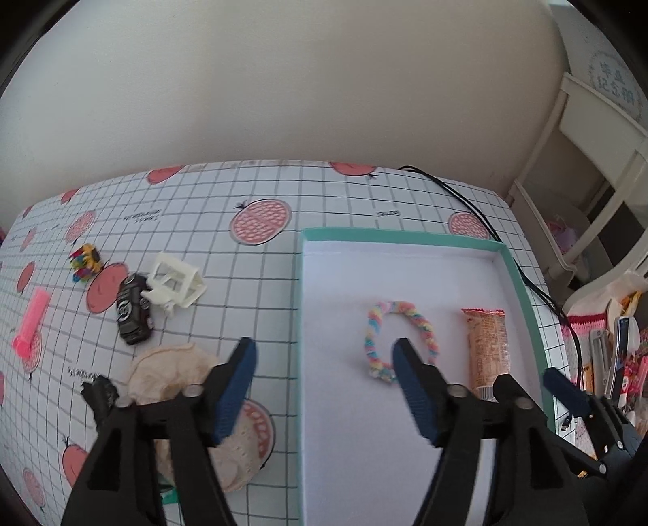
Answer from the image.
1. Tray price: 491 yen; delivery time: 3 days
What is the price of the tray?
491 yen
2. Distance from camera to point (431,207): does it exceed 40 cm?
no
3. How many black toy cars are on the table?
Just one
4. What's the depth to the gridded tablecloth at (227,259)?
Estimated at 22.5 cm.
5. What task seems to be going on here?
Robot grippers seem to be picking up or sorting small items between the table and a tray.
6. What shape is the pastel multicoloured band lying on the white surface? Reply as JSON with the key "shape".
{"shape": "ring"}
